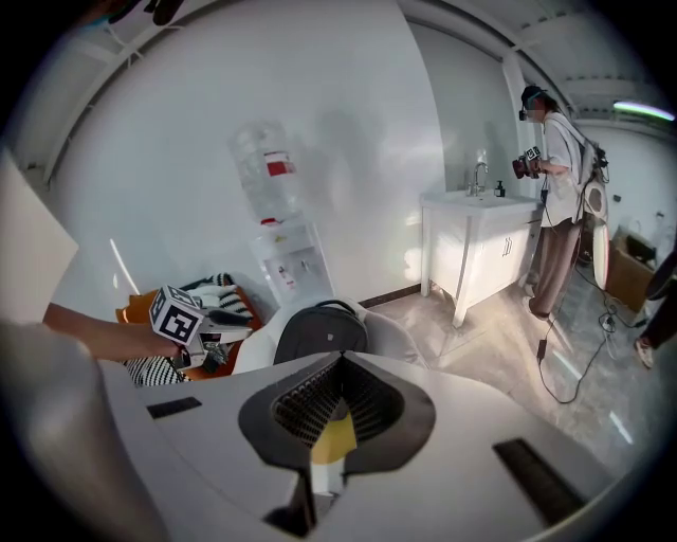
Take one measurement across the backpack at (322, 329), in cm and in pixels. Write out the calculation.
True size: about 28.8 cm
Edges: (282, 335), (363, 324)
Size in the image = sqrt((363 - 282)^2 + (335 - 324)^2) = 82 px
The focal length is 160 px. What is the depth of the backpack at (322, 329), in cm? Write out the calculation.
Depth = focal length * true size / size in the image = 160 * 28.8 / 82 = 56.2 cm
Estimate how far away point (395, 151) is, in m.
0.82
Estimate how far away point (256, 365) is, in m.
0.58
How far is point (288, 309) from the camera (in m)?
0.71
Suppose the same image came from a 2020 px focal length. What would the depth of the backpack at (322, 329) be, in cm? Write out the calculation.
Depth = focal length * true size / size in the image = 2020 * 28.8 / 82 = 709.5 cm
